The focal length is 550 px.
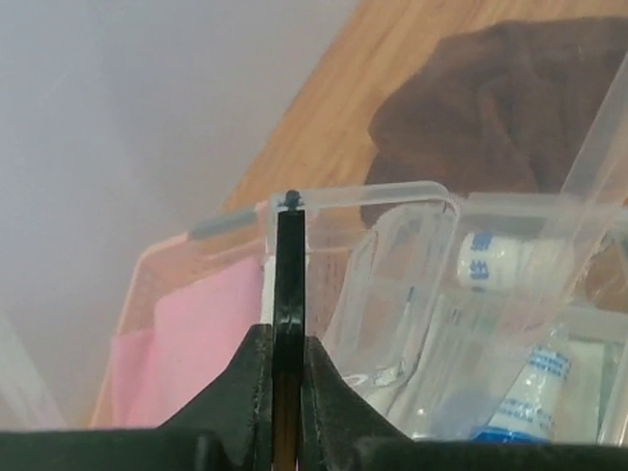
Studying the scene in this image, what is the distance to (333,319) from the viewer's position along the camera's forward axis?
321 millimetres

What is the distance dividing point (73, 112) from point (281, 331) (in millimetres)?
515

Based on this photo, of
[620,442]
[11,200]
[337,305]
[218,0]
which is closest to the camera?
[620,442]

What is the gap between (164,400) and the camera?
0.419 m

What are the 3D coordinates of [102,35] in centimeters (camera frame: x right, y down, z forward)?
(-21.6, -20.3, 56.1)

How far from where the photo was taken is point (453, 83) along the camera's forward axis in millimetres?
532

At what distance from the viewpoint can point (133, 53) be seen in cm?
58.7

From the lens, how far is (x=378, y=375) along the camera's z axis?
28.2cm

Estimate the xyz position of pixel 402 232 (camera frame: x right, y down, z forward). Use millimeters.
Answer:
(53, -1, 332)

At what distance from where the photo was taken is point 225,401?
0.090 meters

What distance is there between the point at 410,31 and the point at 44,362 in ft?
1.884

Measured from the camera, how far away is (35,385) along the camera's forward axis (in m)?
0.560

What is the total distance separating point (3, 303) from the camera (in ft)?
1.727

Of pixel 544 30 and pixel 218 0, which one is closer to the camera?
pixel 544 30

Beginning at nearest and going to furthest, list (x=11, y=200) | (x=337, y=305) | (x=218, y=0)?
(x=337, y=305) → (x=11, y=200) → (x=218, y=0)

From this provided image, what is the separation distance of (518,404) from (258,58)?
0.579m

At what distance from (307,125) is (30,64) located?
316 mm

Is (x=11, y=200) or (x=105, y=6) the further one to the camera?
(x=105, y=6)

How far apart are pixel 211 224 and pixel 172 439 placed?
49.9 cm

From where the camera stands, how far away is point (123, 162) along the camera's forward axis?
1.957ft

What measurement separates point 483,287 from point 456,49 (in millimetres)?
365

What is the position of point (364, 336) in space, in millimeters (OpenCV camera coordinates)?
(28, 56, 304)

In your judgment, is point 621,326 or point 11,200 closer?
point 621,326
